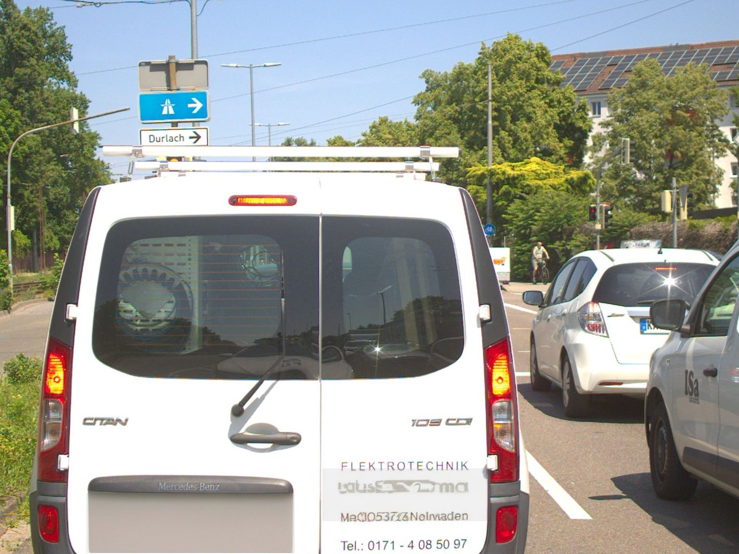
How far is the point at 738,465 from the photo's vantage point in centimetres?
804

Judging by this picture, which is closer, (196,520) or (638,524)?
(196,520)

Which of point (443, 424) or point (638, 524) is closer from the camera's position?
point (443, 424)

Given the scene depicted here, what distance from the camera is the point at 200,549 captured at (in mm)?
5246

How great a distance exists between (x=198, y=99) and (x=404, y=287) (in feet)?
70.9

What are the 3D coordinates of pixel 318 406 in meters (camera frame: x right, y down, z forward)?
(-0.17, 0.43, 5.26)

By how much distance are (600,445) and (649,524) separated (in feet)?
11.7

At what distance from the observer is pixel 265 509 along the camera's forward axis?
205 inches

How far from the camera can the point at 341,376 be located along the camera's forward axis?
208 inches

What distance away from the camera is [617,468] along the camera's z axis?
11.2 metres

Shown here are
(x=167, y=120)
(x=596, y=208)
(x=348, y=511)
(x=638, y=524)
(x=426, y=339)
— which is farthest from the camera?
(x=596, y=208)

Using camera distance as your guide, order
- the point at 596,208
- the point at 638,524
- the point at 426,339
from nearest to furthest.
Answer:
the point at 426,339, the point at 638,524, the point at 596,208

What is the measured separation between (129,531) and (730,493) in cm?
422

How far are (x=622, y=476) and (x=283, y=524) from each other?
19.5 ft

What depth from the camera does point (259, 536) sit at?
5180 mm

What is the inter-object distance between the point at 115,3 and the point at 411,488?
25.8 meters

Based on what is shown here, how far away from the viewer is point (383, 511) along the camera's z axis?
520 cm

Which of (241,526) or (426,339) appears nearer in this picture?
(241,526)

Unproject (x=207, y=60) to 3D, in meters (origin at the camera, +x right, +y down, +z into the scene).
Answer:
(-2.99, -3.98, 29.30)

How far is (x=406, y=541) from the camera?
17.2 feet

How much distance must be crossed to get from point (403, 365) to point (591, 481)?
528 centimetres

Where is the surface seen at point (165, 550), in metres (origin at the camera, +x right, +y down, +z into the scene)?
(-0.67, 0.89, 5.22)

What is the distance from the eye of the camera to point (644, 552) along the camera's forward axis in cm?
806
